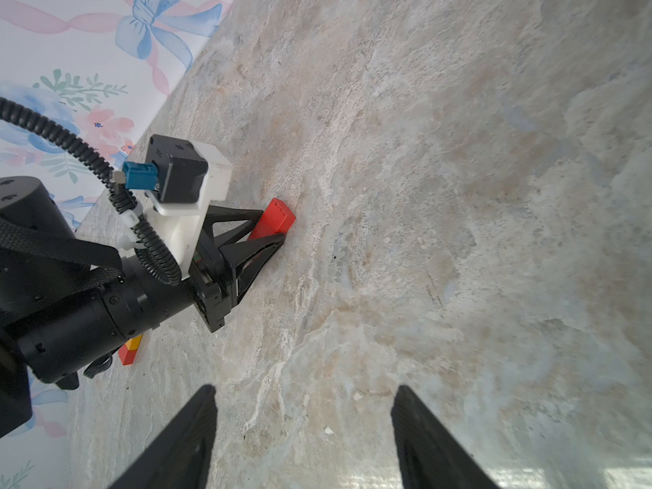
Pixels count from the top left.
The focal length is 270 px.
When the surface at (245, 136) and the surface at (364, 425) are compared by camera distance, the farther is the surface at (245, 136).
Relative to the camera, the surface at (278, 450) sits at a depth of 0.267 metres.
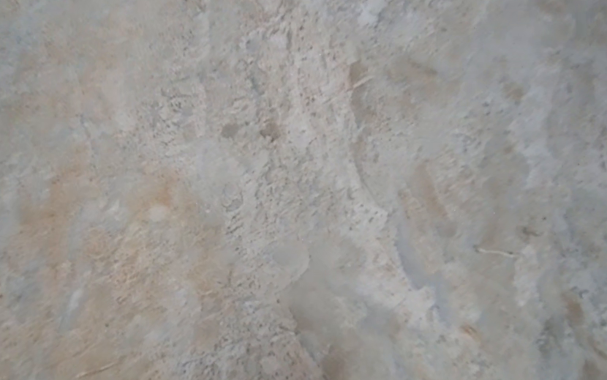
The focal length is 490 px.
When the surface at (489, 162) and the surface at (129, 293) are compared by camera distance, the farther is the surface at (489, 162).
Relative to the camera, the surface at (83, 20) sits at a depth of 0.167 metres.
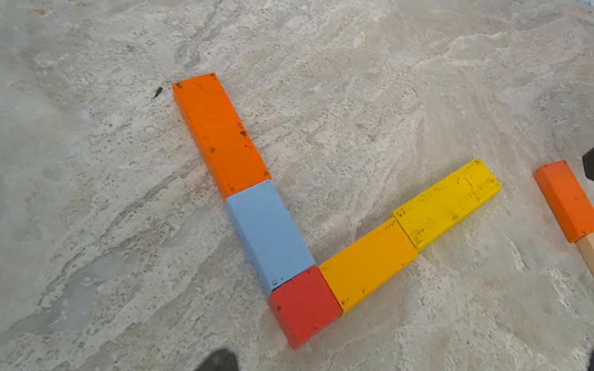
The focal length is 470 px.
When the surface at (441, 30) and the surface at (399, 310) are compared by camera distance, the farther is the surface at (441, 30).
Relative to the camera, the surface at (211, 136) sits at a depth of 0.325 metres.
